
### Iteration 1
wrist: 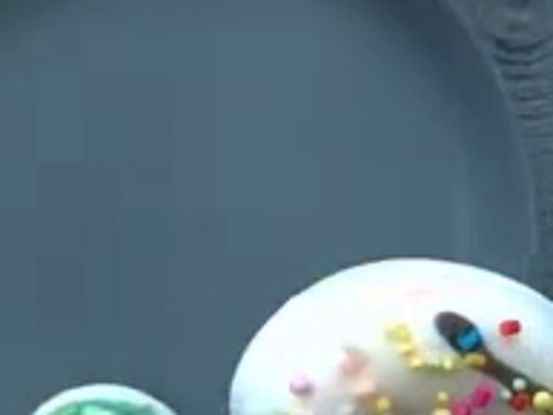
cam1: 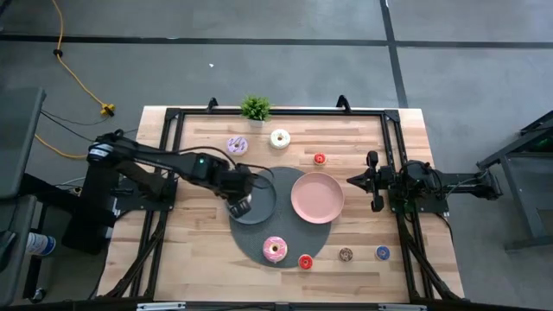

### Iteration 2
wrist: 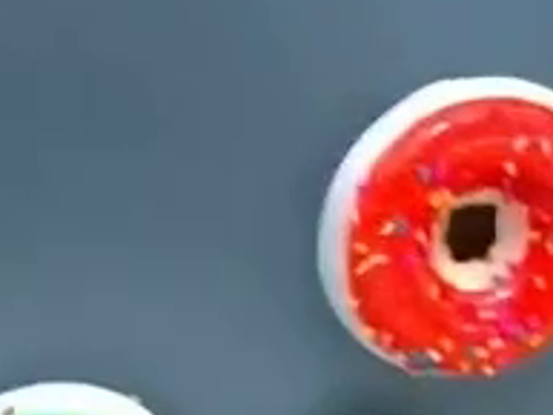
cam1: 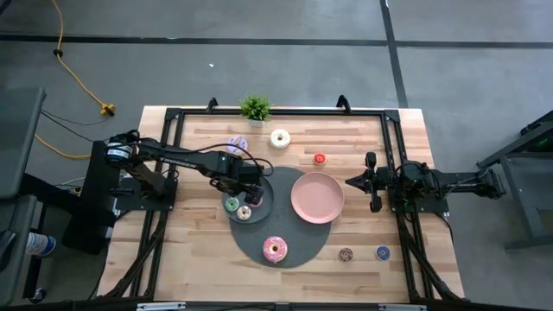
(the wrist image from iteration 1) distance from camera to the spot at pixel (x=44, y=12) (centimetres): 23.8
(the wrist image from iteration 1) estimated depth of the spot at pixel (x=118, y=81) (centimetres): 24.0
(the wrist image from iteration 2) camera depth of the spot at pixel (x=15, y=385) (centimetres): 15.1
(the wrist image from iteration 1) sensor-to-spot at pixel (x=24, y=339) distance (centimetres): 23.1
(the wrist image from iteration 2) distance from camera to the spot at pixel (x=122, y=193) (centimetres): 14.8
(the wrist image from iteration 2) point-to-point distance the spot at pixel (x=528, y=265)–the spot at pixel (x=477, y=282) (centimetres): 0.8
